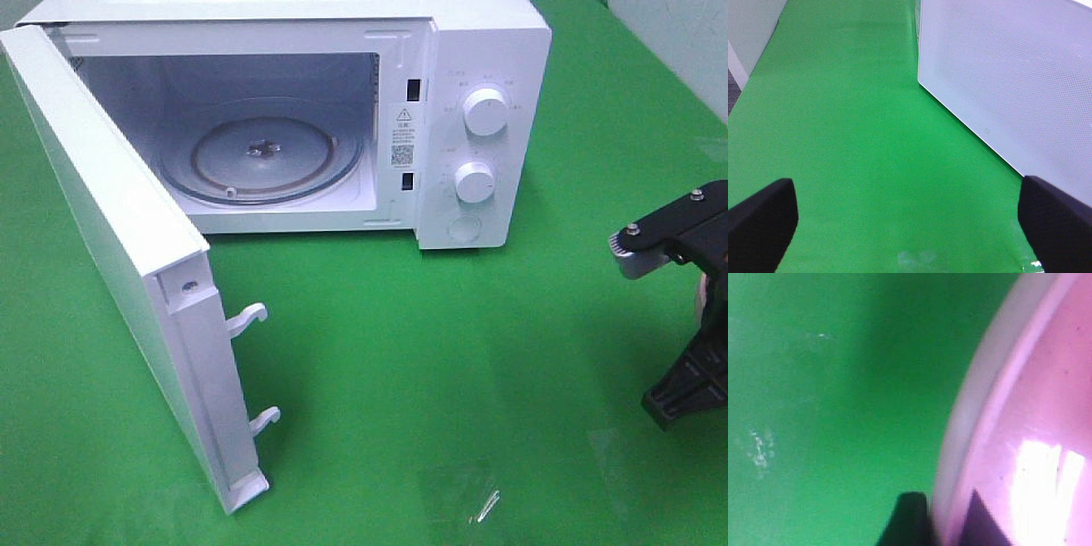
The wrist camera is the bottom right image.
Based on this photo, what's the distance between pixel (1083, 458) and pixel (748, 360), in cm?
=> 11.2 cm
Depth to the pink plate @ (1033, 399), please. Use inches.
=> 4.8 in
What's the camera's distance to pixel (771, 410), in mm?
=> 188 mm
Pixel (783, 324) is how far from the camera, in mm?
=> 180 mm
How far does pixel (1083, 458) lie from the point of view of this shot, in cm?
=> 13.4 cm
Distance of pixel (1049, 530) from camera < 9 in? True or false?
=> true
